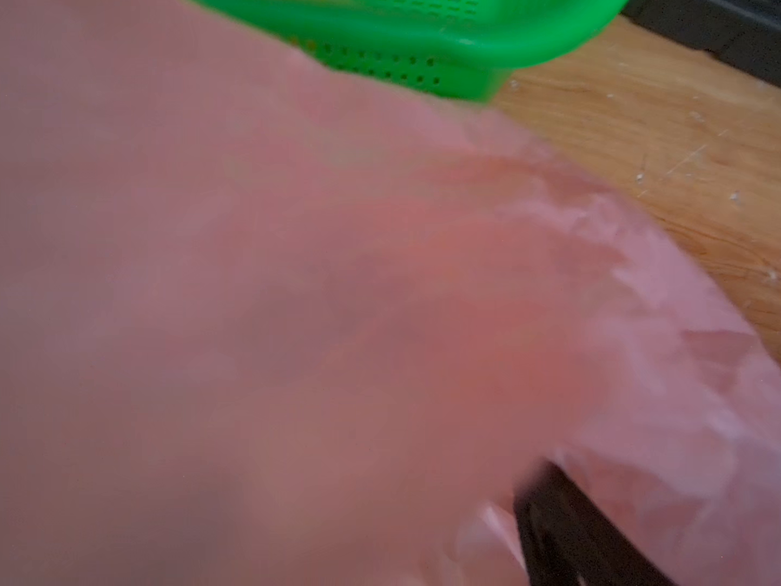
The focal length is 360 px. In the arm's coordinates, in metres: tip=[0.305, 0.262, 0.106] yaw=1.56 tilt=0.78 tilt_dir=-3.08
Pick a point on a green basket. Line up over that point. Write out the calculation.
Green basket: pixel (433, 21)
Where the gripper would land: (386, 420)
Gap right in the image ~ 0.020 m
Gap up in the image ~ 0.124 m
Image right, in the arm's axes = (cos(yaw), sin(yaw)) = (cos(1.56), sin(1.56)) = (0.011, 1.000)
Image up, in the arm's axes = (-sin(yaw), cos(yaw)) = (-1.000, 0.011)
Move = gap right * image right + gap up * image up = 0.020 * (0.011, 1.000) + 0.124 * (-1.000, 0.011) = (-0.124, 0.021) m
Target = tip + move = (0.305, 0.262) + (-0.124, 0.021) = (0.181, 0.283) m
Distance to move = sqrt((-0.124)**2 + 0.021**2) = 0.126 m
Already lined up (within 0.02 m)? 0.126 >= 0.02, so no
